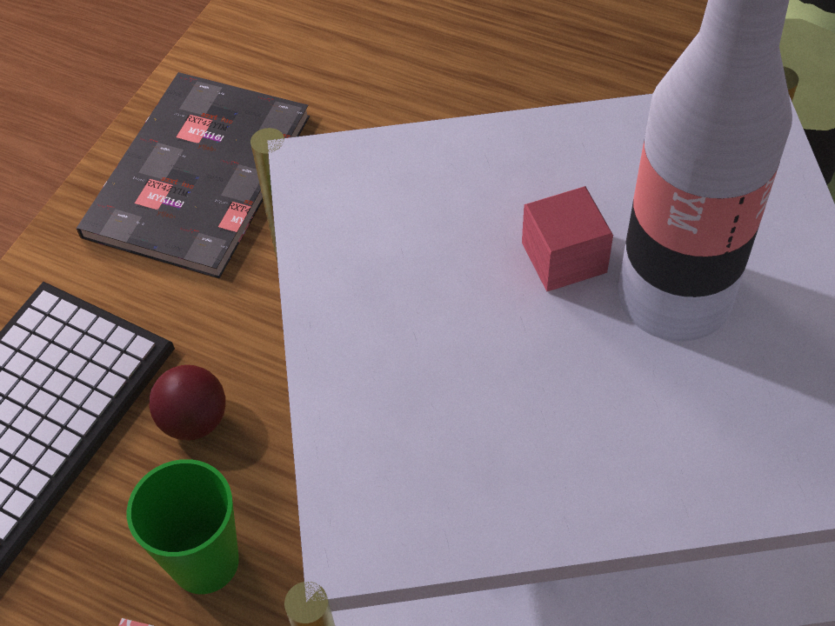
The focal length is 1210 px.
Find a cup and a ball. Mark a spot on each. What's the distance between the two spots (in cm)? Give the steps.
Cup: at (186, 522), depth ≈ 86.3 cm
Ball: at (187, 402), depth ≈ 88.4 cm
Gap across the image ≈ 8.3 cm
Depth gap = 88.4 − 86.3 = 2.1 cm
Total distance = √(gap across the image² + depth gap²) = √(8.3² + 2.1²) = 8.6 cm
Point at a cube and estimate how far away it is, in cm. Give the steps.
Pixel: (566, 238)
Edges: (553, 196), (580, 281)
Size in pixels = √((580 − 553)² + (281 − 196)²) = 89 px
Real size ≈ 4.7 cm
Depth = focal length × real size ÷ size in pixels = 1210 × 4.7 ÷ 89 = 63.9 cm
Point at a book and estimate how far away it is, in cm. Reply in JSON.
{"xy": [190, 176], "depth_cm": 105.4}
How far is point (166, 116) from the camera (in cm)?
109.4
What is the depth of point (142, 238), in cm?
101.7
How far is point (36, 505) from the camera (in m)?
0.884
